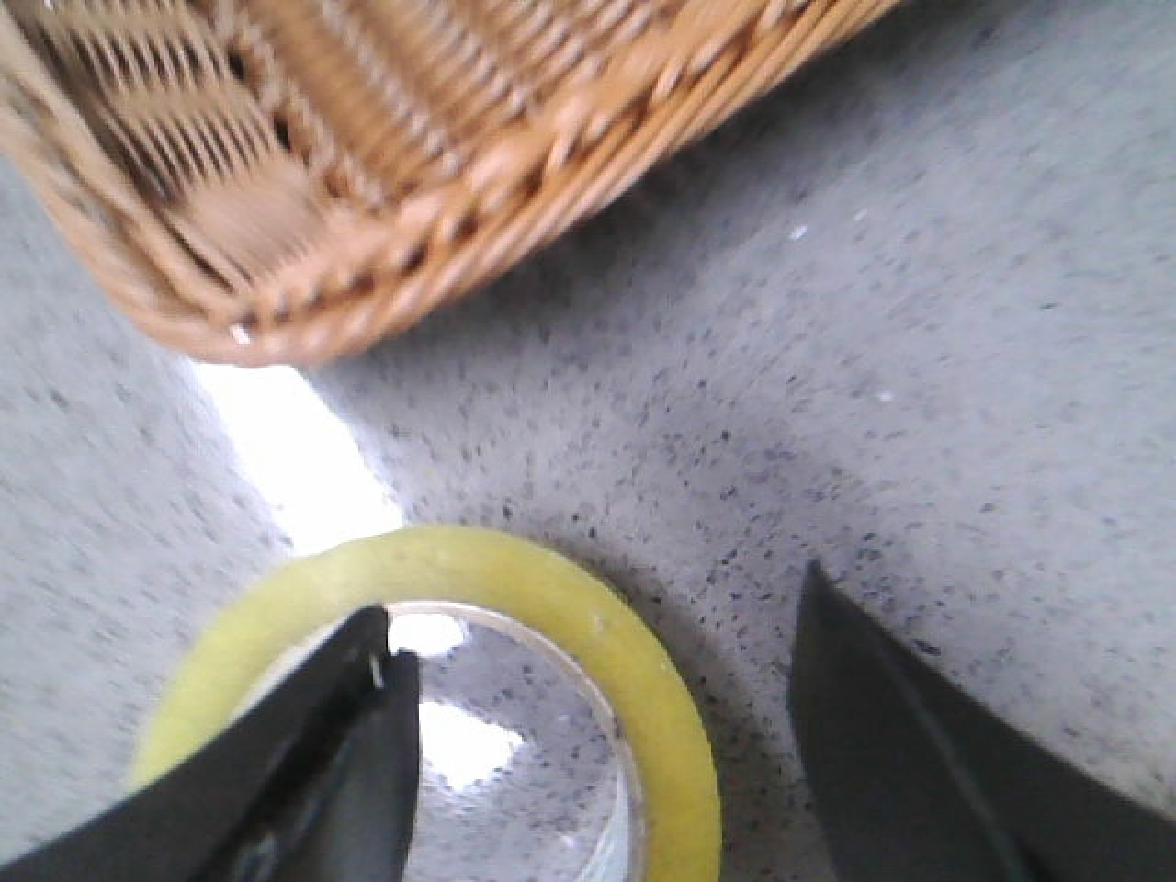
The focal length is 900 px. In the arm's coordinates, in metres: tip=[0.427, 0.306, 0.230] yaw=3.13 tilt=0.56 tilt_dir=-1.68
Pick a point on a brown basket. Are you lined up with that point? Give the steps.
Brown basket: pixel (280, 175)
Where the gripper would land: (586, 647)
Gap right in the picture: about -0.065 m
Gap up in the picture: about 0.101 m
Picture right, in the arm's axes = (cos(yaw), sin(yaw)) = (cos(3.13), sin(3.13)) = (-1.000, 0.012)
Picture up, in the arm's axes = (-sin(yaw), cos(yaw)) = (-0.012, -1.000)
Move = gap right * picture right + gap up * picture up = -0.065 * (-1.000, 0.012) + 0.101 * (-0.012, -1.000) = (0.064, -0.102) m
New position = tip + move = (0.427, 0.306) + (0.064, -0.102) = (0.491, 0.204) m
Length of the move = sqrt(0.064^2 + (-0.102)^2) = 0.120 m
Lined up (within 0.02 m)? 0.120 >= 0.02, so no
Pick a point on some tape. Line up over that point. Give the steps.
Tape: pixel (500, 574)
Where the gripper would land: (586, 647)
Gap right in the picture: about -0.016 m
Gap up in the picture: about 0.014 m
Picture right, in the arm's axes = (cos(yaw), sin(yaw)) = (cos(3.13), sin(3.13)) = (-1.000, 0.012)
Picture up, in the arm's axes = (-sin(yaw), cos(yaw)) = (-0.012, -1.000)
Move = gap right * picture right + gap up * picture up = -0.016 * (-1.000, 0.012) + 0.014 * (-0.012, -1.000) = (0.016, -0.014) m
New position = tip + move = (0.427, 0.306) + (0.016, -0.014) = (0.443, 0.292) m
Length of the move = sqrt(0.016^2 + (-0.014)^2) = 0.021 m
Lined up to begin with (within 0.02 m)? 0.021 >= 0.02, so no
